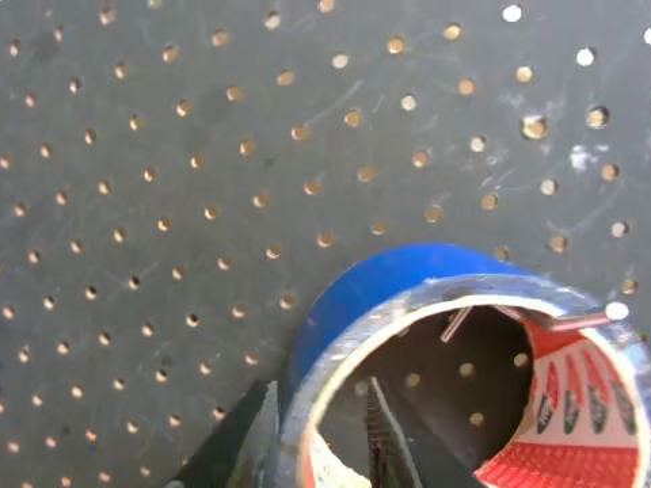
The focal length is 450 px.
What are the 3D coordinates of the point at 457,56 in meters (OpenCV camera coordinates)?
(0.043, -0.061, 0.144)

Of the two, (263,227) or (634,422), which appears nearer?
(634,422)

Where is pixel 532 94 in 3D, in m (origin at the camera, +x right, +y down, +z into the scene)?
(0.066, -0.048, 0.142)

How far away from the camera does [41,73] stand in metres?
0.16

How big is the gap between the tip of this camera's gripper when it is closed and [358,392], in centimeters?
6.6

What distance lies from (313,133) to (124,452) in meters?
0.15

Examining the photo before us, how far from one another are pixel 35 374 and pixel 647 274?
22.9 cm

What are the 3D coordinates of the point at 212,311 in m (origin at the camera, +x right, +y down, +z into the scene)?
(-0.043, 0.025, 0.166)

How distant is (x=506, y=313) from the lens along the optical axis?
15.0 cm

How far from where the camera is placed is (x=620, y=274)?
0.475ft

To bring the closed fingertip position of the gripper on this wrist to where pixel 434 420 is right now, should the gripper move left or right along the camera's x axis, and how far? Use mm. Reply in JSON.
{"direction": "right", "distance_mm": 39}

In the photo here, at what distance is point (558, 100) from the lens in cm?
14.1

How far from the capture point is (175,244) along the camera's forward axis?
16.4 centimetres

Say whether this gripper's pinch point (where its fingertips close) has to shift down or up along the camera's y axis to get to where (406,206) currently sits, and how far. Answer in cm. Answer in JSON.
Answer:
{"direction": "up", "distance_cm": 4.4}

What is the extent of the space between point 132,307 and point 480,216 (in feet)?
0.43

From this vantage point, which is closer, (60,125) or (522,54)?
(522,54)

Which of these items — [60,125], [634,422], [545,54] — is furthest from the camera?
[60,125]

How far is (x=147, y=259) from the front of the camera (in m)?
0.17

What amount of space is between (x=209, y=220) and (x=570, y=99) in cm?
12.7

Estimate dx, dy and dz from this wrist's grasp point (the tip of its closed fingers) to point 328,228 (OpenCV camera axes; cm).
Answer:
(0.2, -3.7, 5.8)

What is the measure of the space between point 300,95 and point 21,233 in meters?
0.12

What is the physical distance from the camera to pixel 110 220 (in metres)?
0.17

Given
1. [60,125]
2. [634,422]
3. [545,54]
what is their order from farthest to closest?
[60,125], [545,54], [634,422]

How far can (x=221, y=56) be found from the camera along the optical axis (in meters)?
0.15

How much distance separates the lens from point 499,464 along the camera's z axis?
0.491ft

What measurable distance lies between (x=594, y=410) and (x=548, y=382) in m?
0.03

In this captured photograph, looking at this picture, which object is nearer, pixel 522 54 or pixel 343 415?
pixel 522 54
